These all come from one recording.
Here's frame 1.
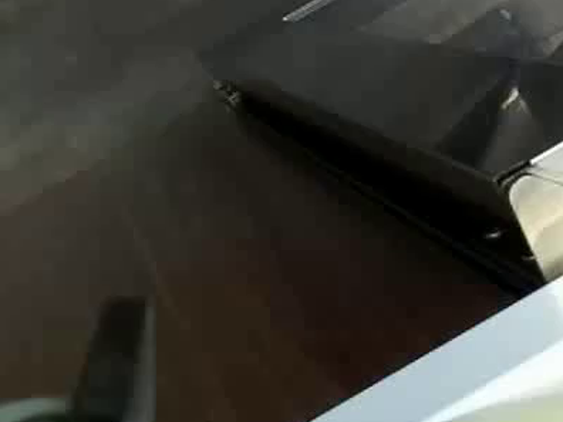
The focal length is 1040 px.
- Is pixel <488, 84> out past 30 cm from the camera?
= Yep
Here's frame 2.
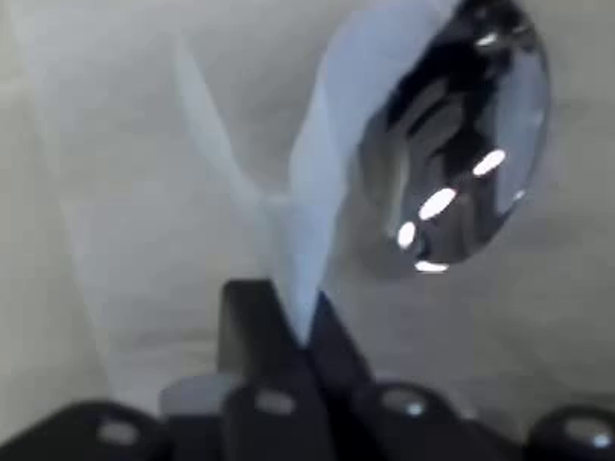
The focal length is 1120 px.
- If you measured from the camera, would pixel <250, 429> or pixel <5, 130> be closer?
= pixel <250, 429>
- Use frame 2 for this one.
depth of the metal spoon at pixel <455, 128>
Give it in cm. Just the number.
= 22.0
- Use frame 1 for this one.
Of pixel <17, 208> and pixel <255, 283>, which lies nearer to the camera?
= pixel <255, 283>
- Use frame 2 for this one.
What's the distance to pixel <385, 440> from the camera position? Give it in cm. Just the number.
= 12.5
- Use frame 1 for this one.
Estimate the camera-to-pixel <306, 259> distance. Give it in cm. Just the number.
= 57.3
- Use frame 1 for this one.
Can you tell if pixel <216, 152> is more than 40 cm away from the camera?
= Yep
